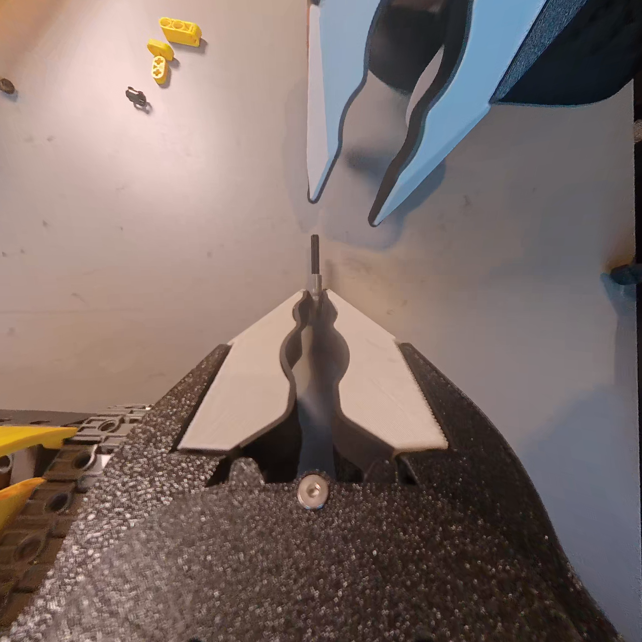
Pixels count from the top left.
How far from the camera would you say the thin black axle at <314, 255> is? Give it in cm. 14.8 cm
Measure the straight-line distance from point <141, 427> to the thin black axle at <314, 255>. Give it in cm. 11.0 cm
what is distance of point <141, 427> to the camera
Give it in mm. 68 mm
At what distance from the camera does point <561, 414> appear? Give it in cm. 15.1 cm
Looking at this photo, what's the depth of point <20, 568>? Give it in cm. 7.5 cm
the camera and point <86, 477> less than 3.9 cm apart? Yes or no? No
